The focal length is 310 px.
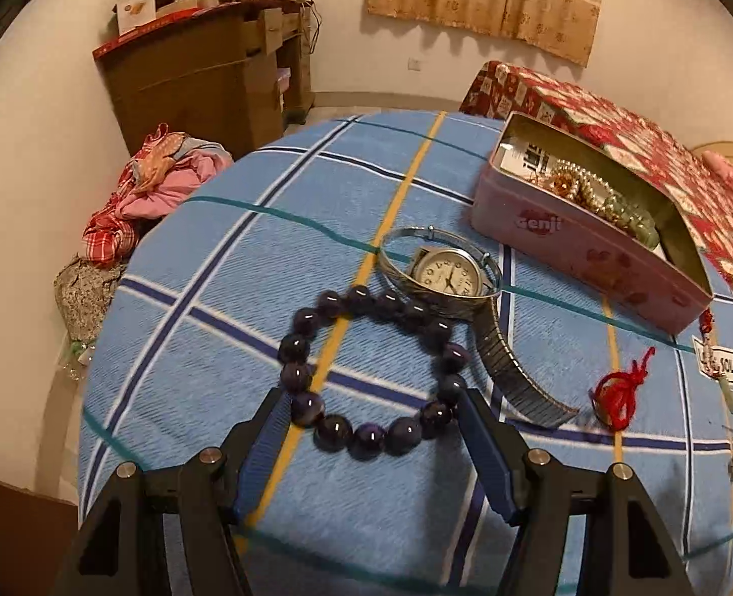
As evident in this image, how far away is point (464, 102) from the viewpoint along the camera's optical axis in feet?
3.780

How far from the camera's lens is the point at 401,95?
1.798 m

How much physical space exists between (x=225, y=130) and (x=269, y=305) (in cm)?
104.6

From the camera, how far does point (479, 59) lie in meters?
1.511

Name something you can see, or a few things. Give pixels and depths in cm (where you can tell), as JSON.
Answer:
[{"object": "dark purple bead bracelet", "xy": [375, 369]}, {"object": "red string ring", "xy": [620, 392]}, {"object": "open pink tin", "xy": [587, 248], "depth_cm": 15.6}, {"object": "blue checked cloth", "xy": [208, 349], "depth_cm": 12.8}, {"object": "silver watch", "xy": [451, 278], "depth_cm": 15.1}, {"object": "cardboard cabinet", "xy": [208, 76], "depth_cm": 71.1}]

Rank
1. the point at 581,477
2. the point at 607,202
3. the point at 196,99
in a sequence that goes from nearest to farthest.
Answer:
the point at 581,477, the point at 607,202, the point at 196,99

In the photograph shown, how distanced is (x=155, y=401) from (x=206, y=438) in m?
0.031

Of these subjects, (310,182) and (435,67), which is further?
(435,67)

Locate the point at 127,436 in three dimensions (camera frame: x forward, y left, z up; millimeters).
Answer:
(97, 106, -59)

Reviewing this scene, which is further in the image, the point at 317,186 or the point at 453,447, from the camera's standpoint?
the point at 317,186

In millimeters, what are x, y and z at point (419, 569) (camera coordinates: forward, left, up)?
(81, -19, -99)

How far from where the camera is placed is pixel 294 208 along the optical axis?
188mm

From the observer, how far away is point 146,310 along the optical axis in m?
0.135

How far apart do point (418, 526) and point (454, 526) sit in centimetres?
1.5

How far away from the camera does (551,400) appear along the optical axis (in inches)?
4.27

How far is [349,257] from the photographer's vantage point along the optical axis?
0.171 metres

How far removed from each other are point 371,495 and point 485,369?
3.01 inches

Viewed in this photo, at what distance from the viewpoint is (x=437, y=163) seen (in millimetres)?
238
